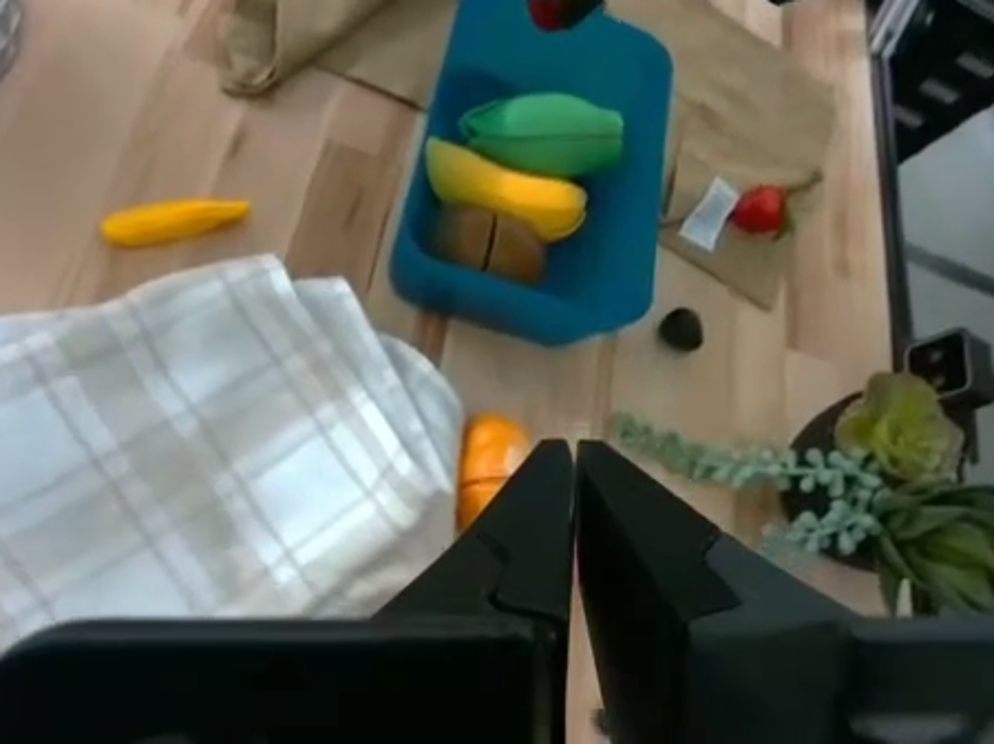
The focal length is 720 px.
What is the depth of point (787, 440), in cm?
43.8
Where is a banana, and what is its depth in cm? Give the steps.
Position in the image: (473, 182)
Endpoints: (427, 167), (582, 219)
Span in pixels = √((582 - 427)² + (219 - 167)²) = 163 px
True span ≈ 8.9 cm
Depth = focal length × true span / span in pixels = 720 × 8.9 / 163 = 39.3 cm
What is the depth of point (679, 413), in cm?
41.3
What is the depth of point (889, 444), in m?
0.362
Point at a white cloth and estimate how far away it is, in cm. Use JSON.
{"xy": [164, 453], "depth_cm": 28.2}
